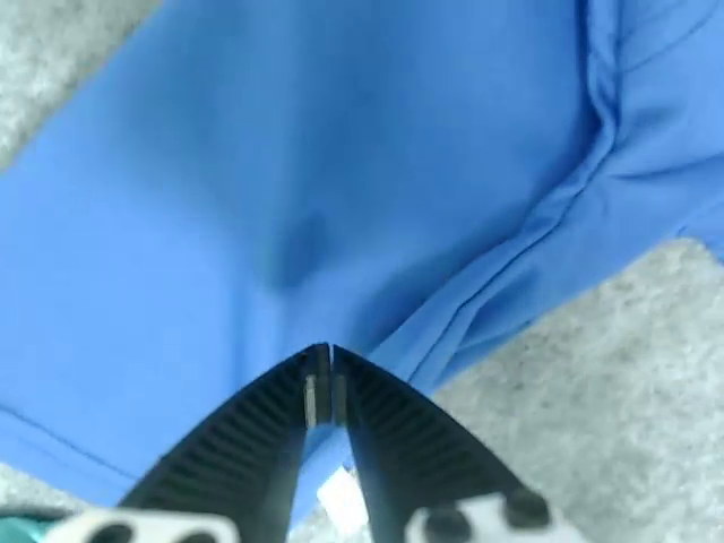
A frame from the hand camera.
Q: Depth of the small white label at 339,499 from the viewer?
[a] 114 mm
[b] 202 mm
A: b
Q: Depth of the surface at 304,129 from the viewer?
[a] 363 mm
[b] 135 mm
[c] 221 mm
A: b
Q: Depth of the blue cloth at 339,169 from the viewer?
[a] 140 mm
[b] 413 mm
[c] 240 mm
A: a
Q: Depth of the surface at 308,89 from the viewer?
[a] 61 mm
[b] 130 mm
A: b
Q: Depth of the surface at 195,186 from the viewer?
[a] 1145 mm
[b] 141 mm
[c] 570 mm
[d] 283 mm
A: b
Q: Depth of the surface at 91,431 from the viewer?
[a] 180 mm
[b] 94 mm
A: a
